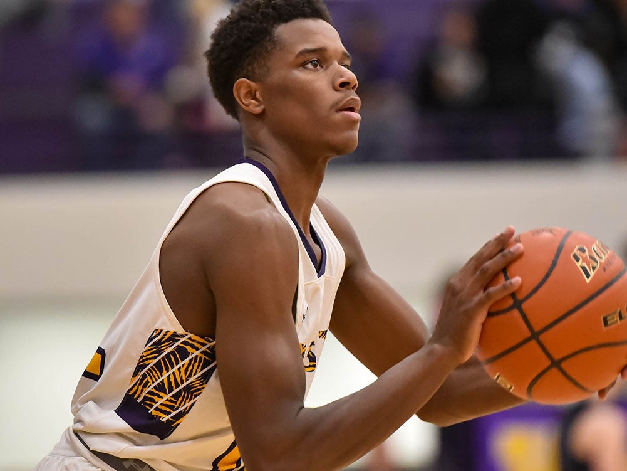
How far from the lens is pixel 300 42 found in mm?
6487

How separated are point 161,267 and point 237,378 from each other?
2.11ft

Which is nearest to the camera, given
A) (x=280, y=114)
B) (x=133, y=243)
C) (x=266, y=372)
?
(x=266, y=372)

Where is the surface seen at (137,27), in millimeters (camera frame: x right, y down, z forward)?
(-1754, -2066, 21522)

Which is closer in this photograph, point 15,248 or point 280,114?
point 280,114

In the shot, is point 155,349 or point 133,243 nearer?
point 155,349

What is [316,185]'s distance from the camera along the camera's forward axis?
21.6 ft

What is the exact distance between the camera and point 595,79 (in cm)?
2039

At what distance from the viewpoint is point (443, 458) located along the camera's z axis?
1390 cm

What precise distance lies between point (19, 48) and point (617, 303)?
18.3 meters

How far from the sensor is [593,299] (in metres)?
5.98

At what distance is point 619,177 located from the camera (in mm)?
19444

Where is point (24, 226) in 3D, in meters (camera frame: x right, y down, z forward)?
(-2.64, -0.08, 19.76)

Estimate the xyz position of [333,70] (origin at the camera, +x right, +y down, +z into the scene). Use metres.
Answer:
(0.06, -0.49, 6.47)

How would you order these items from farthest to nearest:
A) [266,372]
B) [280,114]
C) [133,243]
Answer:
[133,243], [280,114], [266,372]

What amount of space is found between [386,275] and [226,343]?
14217 millimetres

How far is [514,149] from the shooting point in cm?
1982

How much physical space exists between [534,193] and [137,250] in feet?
12.0

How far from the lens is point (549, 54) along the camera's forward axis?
20.4 meters

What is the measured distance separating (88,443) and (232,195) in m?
0.90

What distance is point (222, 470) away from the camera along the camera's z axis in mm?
6340

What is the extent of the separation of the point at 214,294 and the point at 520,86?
14.6 m

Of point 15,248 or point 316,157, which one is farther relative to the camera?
point 15,248
